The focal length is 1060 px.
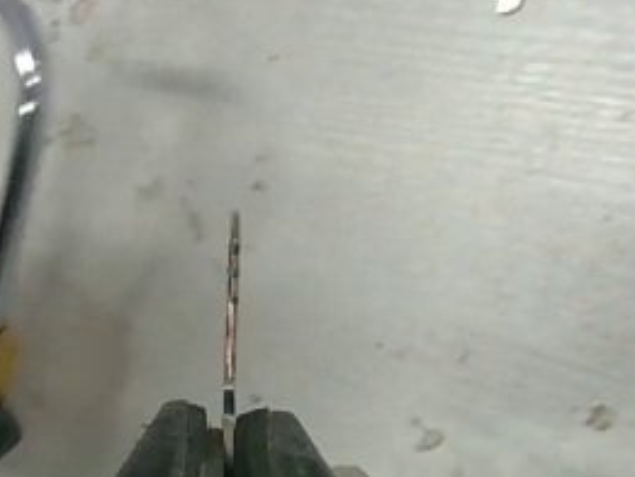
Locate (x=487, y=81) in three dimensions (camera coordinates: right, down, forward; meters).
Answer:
(0.035, -0.032, 0.225)

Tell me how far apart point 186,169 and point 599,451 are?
11.9 cm

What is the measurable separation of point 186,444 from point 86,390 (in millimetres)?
162

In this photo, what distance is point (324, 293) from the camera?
0.242 metres

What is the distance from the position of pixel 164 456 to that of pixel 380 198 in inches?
5.00

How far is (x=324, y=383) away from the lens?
24.0cm

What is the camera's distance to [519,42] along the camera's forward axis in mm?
222

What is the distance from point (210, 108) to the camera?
260 millimetres

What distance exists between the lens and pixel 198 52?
0.865 feet

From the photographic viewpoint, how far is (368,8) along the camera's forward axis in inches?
9.44

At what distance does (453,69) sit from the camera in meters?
0.229

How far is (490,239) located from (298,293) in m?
0.048

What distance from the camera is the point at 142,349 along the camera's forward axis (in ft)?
0.877

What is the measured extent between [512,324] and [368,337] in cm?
3.3

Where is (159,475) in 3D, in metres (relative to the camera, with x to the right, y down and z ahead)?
(-0.017, 0.025, 0.110)

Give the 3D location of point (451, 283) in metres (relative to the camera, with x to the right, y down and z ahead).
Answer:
(0.028, 0.010, 0.226)

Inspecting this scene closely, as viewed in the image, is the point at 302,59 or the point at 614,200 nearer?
the point at 614,200

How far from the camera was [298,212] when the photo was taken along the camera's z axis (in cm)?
24.6

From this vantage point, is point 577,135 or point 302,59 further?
point 302,59

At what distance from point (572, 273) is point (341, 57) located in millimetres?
72
